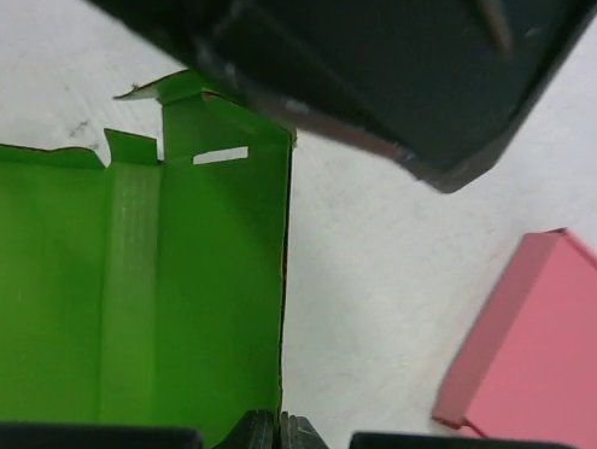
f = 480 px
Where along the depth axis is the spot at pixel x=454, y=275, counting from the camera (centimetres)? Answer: 26.5 cm.
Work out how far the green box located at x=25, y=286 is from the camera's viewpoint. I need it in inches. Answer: Roughly 6.3 in from the viewpoint.
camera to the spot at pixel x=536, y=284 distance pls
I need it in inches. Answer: The camera is 9.9 in from the spot at pixel x=536, y=284.
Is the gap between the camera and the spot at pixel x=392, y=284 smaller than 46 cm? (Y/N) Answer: Y.
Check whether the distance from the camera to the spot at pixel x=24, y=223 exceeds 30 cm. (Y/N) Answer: N.
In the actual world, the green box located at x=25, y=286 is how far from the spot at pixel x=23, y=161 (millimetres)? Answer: Close to 45 mm.
